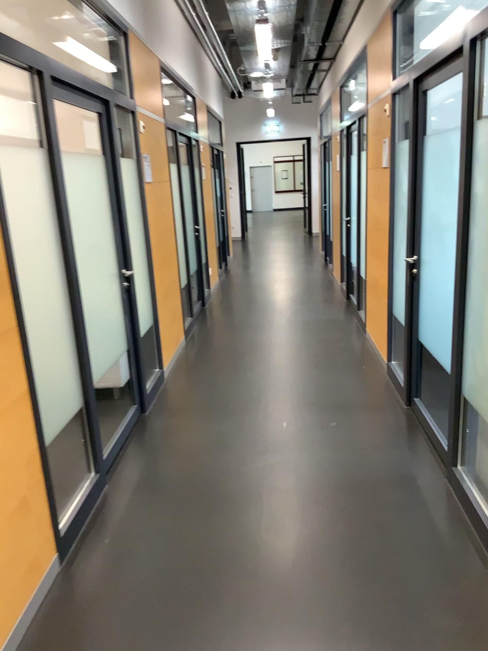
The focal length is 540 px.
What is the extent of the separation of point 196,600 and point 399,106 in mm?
2833

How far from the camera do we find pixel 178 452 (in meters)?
3.22

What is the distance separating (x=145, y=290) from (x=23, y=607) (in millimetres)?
2411

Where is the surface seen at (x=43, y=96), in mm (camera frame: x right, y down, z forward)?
(-888, -985, 2412)

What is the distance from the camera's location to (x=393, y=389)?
3.84 metres

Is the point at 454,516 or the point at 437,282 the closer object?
the point at 454,516

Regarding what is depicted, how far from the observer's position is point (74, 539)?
96.7 inches

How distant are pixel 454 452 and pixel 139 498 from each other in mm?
1570

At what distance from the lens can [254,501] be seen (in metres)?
2.70

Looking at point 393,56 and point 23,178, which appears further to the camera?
point 393,56

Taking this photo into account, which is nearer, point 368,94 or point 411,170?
point 411,170

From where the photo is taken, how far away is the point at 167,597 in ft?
6.94

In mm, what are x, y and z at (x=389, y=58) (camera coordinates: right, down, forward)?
(1069, -1903, 3975)

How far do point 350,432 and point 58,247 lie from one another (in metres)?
2.01

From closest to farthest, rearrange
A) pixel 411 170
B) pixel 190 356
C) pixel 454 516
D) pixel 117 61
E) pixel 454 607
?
pixel 454 607
pixel 454 516
pixel 411 170
pixel 117 61
pixel 190 356

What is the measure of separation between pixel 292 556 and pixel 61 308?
1.50 meters

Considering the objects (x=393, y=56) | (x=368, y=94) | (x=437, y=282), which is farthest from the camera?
(x=368, y=94)

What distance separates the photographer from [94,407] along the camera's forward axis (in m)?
2.89

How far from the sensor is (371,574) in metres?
2.17

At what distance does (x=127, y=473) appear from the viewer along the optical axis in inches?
119

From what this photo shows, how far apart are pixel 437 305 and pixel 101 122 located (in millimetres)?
2272

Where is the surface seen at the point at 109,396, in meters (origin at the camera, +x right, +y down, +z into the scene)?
(-0.86, 0.50, 3.49)

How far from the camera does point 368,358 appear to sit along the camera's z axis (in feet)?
14.9
